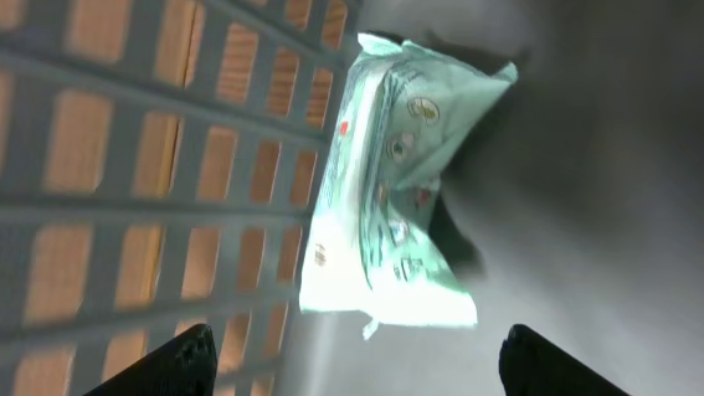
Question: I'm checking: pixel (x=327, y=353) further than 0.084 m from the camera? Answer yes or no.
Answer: Yes.

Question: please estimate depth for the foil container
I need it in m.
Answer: Not in frame.

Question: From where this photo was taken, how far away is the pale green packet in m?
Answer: Approximately 0.154 m.

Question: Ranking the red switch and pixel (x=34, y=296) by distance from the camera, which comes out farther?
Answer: Not visible.

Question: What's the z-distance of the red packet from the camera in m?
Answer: No red packet in this image.

